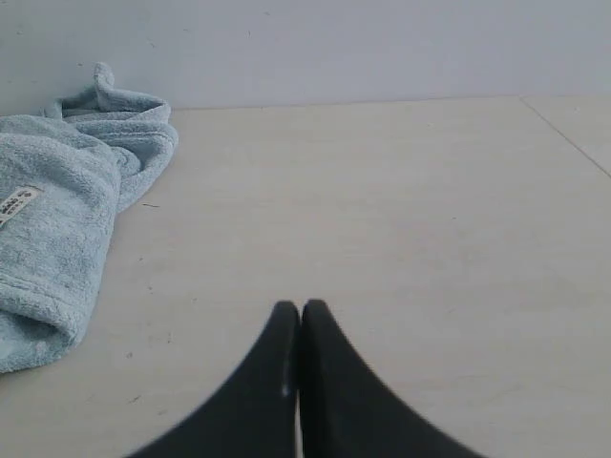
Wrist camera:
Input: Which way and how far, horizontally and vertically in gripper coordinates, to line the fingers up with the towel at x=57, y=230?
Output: It's 7.6 in to the left and 3.0 in down.
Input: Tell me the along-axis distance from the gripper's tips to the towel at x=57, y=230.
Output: 9.9 in or so.
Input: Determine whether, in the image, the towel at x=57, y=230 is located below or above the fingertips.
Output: In the image, the towel at x=57, y=230 is above the fingertips.
